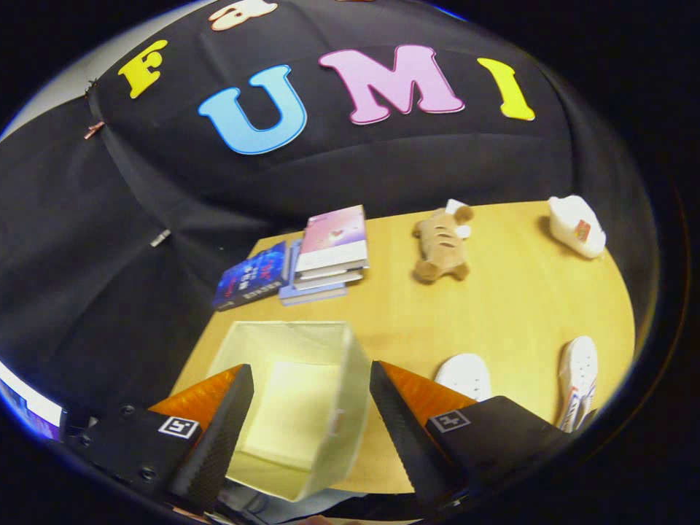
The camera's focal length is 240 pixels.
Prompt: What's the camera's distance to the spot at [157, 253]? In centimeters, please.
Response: That's 77.2 centimeters.

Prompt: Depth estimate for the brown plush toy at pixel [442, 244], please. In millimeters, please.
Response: I'd say 492 millimeters.

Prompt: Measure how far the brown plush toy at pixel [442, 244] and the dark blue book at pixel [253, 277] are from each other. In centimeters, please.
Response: Looks like 47.9 centimeters.

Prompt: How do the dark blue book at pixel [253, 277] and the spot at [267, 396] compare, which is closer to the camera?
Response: The spot at [267, 396], by the look of it.

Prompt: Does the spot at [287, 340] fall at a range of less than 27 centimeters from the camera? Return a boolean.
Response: False

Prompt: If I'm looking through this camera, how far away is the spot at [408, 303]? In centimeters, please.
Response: Depth: 47.4 centimeters.

